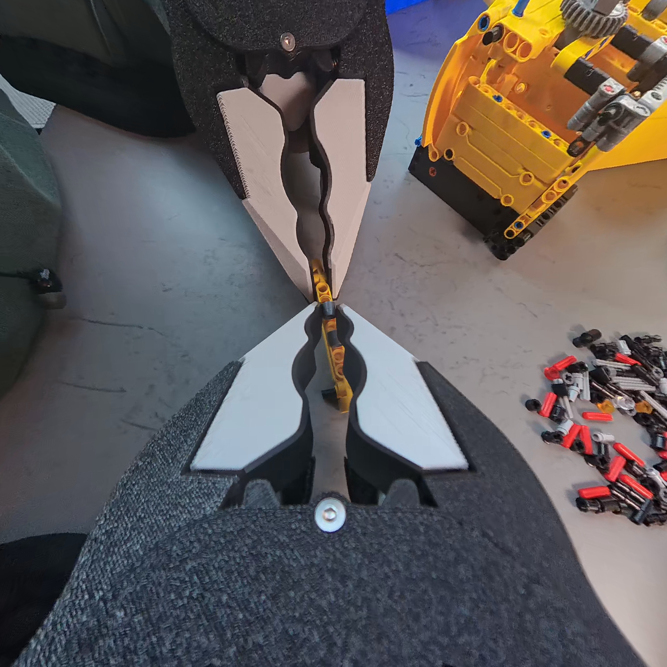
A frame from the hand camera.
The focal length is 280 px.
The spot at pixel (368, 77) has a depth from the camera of 0.125m.
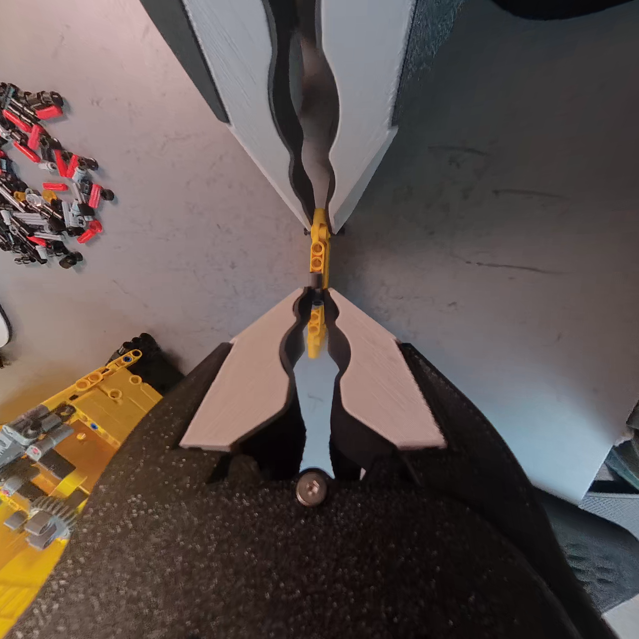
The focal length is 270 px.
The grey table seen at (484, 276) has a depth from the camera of 0.155m.
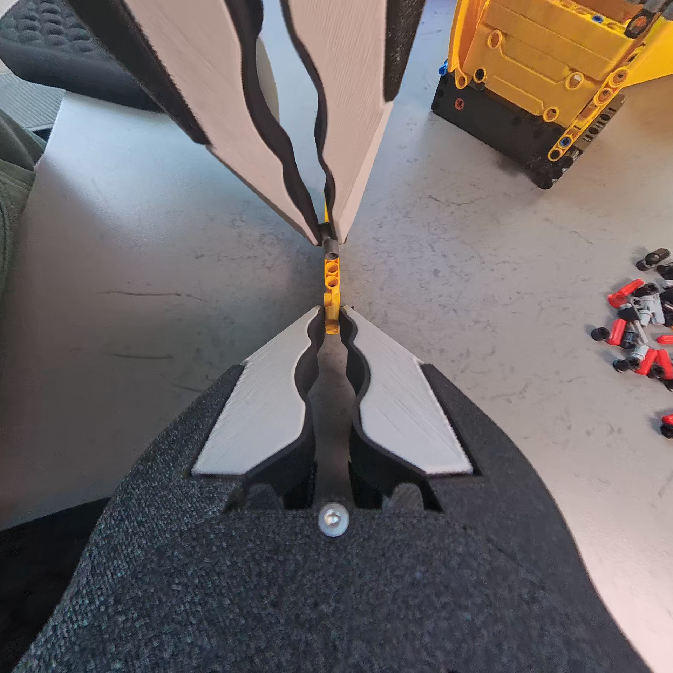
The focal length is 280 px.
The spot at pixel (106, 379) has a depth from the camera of 0.149m.
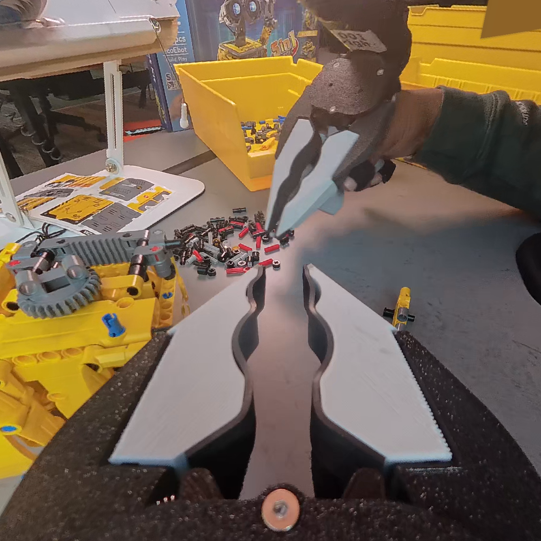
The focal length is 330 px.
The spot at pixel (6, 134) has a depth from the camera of 2.396m.
